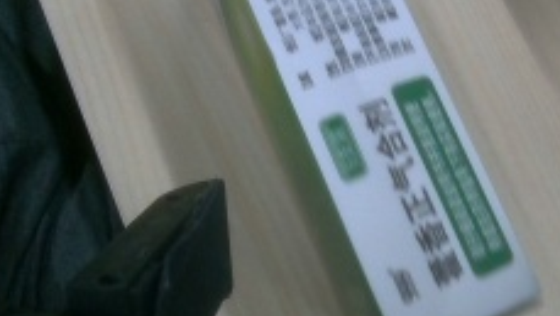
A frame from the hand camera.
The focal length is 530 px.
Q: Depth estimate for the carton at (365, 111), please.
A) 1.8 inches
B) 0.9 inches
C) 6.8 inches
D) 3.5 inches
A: D
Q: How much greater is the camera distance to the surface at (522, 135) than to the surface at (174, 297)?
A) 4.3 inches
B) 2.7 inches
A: A
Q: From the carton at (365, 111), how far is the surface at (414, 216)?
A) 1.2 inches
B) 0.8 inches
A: B
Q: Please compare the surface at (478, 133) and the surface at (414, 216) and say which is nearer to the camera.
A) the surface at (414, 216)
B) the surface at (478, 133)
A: A
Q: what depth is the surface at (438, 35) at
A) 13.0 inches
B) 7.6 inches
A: B
